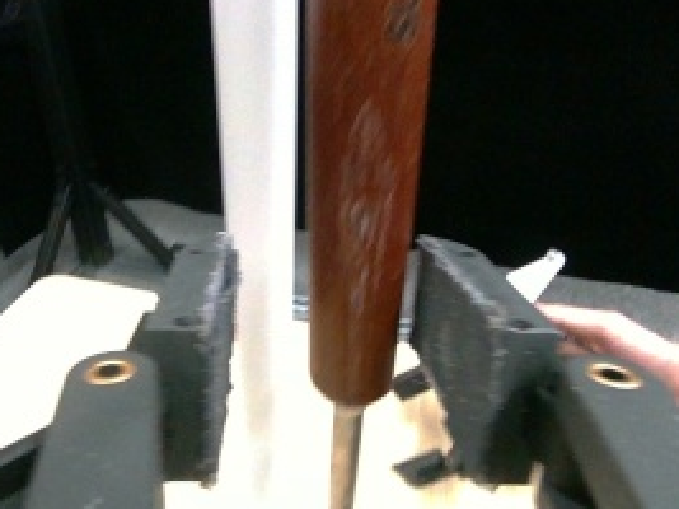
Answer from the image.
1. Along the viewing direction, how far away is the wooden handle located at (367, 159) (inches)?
3.9 in
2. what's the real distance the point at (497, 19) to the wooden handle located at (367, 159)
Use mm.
1133 mm
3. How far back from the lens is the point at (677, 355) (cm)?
39.9 cm
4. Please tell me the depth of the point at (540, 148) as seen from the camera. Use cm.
123.9 cm
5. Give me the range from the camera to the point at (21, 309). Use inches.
21.9 in
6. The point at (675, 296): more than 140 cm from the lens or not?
Yes
